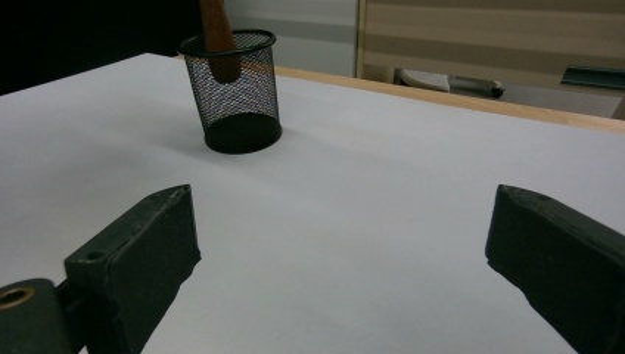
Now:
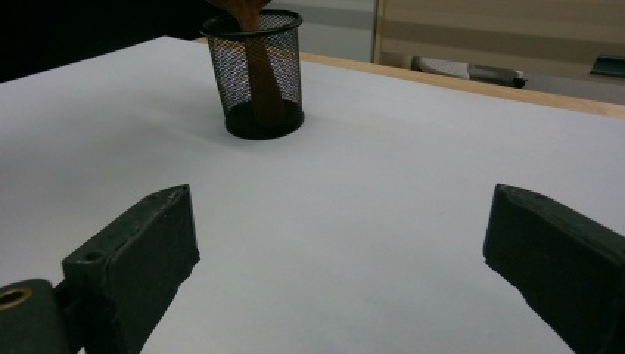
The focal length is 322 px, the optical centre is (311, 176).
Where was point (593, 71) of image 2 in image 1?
[563, 81]
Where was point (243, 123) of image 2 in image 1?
[222, 138]
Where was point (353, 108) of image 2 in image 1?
[329, 121]
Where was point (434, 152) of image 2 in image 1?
[405, 162]
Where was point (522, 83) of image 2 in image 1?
[500, 93]
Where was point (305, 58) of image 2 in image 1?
[285, 73]
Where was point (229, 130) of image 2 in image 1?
[208, 145]
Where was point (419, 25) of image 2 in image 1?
[399, 39]
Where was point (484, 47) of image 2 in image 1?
[461, 59]
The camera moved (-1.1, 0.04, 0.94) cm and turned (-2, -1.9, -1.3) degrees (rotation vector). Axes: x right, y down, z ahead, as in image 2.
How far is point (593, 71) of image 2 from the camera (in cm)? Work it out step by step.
Same point in image 1: (563, 81)
Lens distortion: small
Corrected for the turn = (563, 81) rotated by (2, 1.9, 1.3) degrees = (586, 72)
Shift in x = 586 - 593 = -7 px, too small to triangulate
Depth by eye ≈ 111.0 cm
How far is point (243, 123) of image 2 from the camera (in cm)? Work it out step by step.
Same point in image 1: (222, 138)
Lens distortion: small
Corrected for the turn = (222, 138) rotated by (2, 1.9, 1.3) degrees = (234, 125)
Shift in x = 234 - 243 = -9 px, too small to triangulate
Depth by eye ≈ 30.3 cm
